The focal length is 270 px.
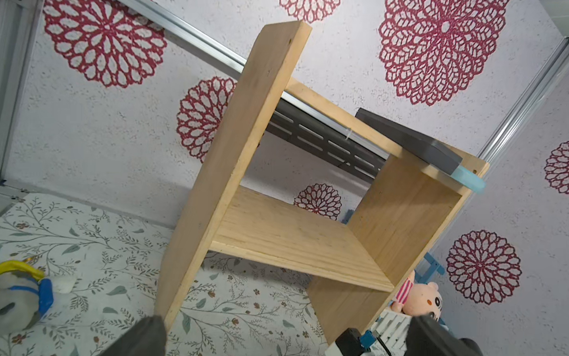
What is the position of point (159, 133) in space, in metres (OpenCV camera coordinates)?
(-0.293, -0.097, 0.639)

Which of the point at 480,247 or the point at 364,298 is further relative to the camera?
the point at 480,247

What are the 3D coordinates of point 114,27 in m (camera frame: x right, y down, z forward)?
(-0.332, -0.276, 0.536)

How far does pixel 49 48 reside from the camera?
20.71 inches

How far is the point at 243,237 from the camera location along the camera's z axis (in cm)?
41.1

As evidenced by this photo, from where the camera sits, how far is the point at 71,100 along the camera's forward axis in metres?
0.568

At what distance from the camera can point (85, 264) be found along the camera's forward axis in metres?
0.484

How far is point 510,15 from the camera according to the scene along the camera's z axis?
698 millimetres

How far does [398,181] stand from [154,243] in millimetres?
549

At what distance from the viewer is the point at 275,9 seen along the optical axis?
574 mm

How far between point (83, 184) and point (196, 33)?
410 millimetres

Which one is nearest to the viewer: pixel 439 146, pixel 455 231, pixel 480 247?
pixel 439 146

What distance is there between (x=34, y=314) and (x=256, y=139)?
0.371 meters

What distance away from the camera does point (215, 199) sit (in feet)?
1.121

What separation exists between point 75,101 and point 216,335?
0.528 metres

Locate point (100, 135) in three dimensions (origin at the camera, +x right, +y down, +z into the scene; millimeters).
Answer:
(-407, -89, 608)

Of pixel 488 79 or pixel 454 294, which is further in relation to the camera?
pixel 454 294

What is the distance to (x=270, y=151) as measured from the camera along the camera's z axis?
72.4 centimetres

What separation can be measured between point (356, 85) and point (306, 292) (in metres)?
0.529

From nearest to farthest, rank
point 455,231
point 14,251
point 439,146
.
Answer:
point 439,146
point 14,251
point 455,231

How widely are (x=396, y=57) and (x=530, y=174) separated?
1.750 feet

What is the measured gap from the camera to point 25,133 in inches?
22.57

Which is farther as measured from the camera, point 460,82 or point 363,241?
point 460,82
